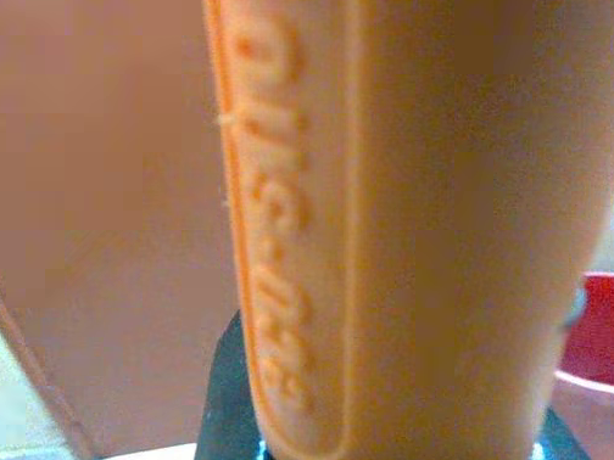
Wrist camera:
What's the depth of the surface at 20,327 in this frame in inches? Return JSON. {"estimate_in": 35.7}
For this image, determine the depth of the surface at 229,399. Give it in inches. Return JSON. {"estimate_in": 3.0}
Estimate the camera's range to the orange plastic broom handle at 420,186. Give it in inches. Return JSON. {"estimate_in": 2.0}
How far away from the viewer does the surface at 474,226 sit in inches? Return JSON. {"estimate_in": 2.0}
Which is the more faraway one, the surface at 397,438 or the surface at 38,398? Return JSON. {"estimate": "surface at 38,398"}
